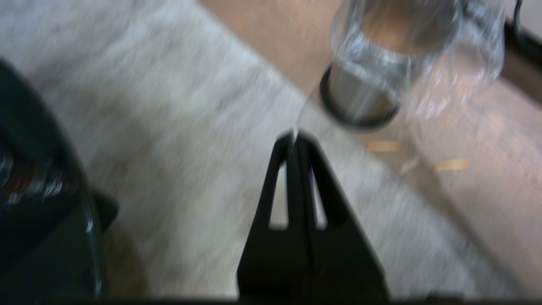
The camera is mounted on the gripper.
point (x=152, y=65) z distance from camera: 85.8 cm
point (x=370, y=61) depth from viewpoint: 47.9 cm
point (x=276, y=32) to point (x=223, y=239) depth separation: 17.2 cm
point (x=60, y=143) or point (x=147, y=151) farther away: point (x=147, y=151)
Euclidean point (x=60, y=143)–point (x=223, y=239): 45.7 cm
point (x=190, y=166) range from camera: 76.0 cm
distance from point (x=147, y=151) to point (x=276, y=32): 54.1 cm
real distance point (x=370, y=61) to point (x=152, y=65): 67.8 cm
